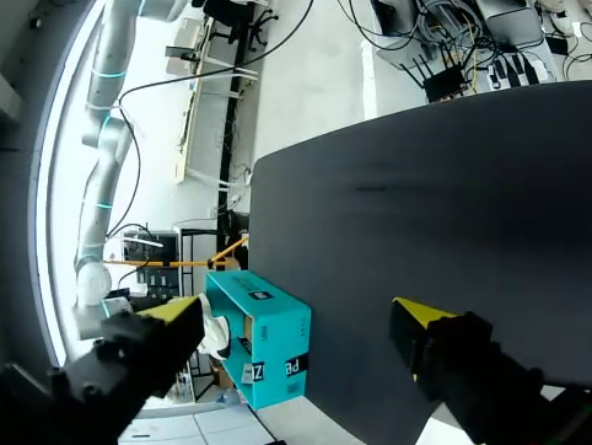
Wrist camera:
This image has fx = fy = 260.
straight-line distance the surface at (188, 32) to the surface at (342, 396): 4.34 meters.
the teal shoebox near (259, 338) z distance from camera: 0.53 meters.
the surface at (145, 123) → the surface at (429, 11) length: 3.24 meters.
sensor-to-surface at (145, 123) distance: 2.73 meters.
